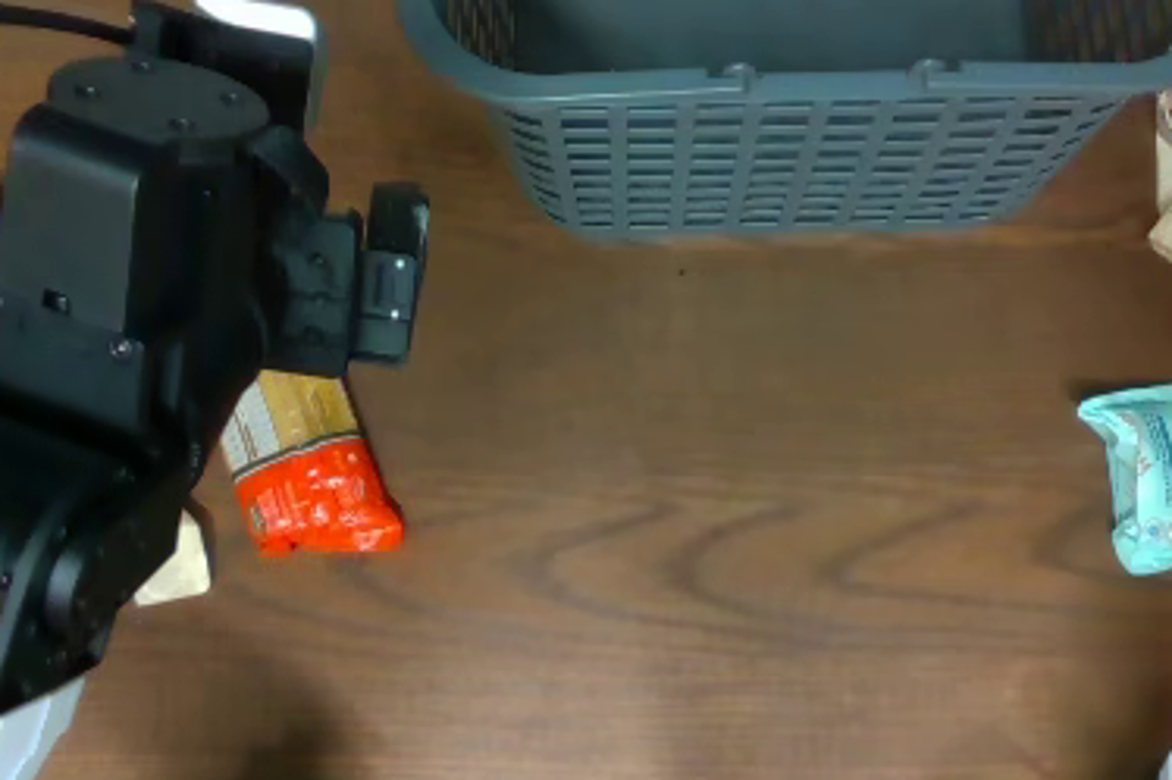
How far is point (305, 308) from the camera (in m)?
0.511
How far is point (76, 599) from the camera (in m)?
0.351
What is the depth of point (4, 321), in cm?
38.0
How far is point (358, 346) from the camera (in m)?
0.541
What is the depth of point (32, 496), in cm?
34.4
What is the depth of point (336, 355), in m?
0.519
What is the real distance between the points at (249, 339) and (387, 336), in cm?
8.6
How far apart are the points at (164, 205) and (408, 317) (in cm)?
16.8
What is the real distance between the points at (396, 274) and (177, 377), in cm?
13.6
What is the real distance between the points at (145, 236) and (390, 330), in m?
0.173
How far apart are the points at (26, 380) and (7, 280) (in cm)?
2.9
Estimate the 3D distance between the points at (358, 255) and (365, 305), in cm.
3.6
